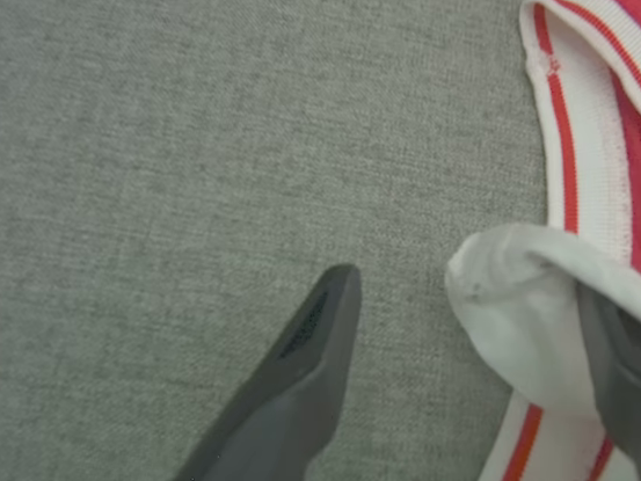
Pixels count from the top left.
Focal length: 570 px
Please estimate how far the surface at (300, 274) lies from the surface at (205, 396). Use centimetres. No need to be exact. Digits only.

3

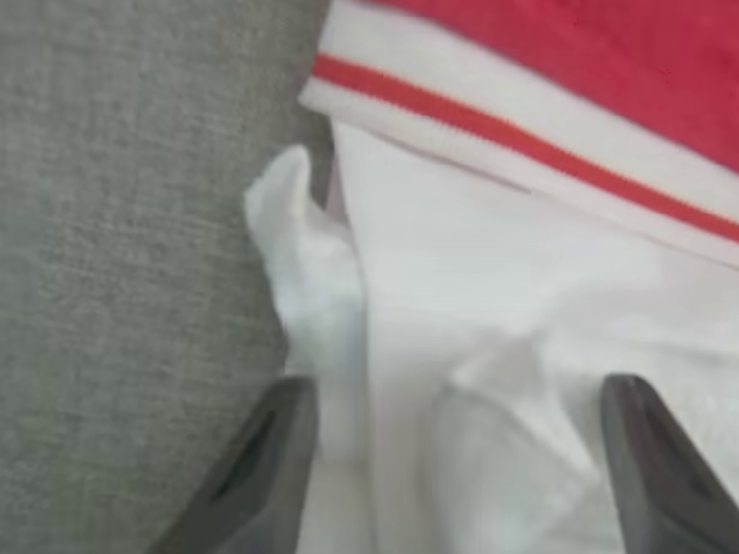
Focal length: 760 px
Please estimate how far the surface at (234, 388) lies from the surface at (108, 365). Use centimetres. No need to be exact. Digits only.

2

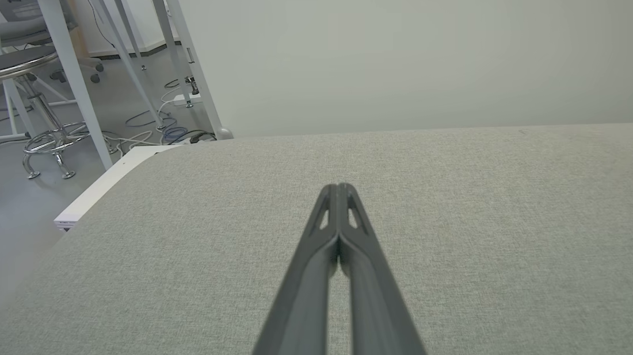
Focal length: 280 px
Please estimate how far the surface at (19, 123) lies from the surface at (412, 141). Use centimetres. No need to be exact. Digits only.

229

